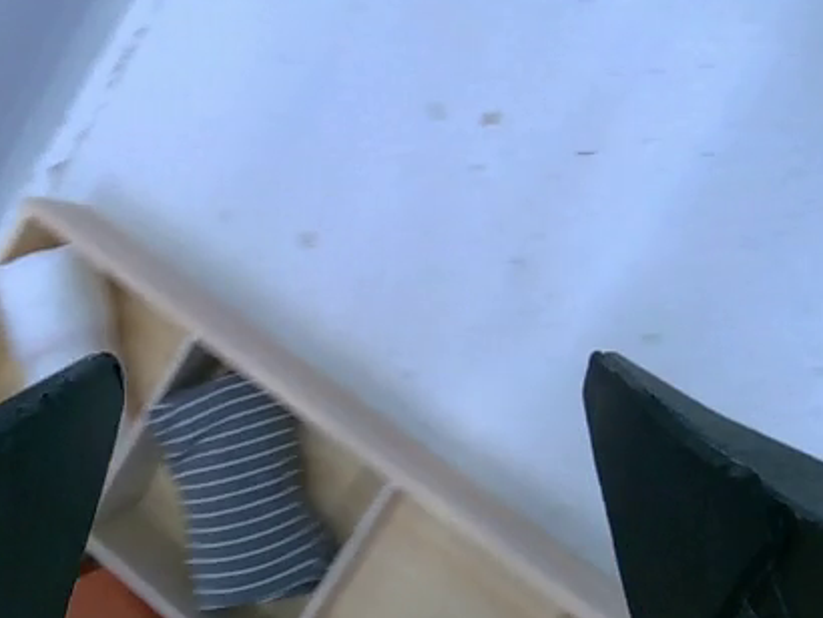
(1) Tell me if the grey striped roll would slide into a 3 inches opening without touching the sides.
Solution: yes
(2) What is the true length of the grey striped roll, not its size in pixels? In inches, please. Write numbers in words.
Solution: four inches
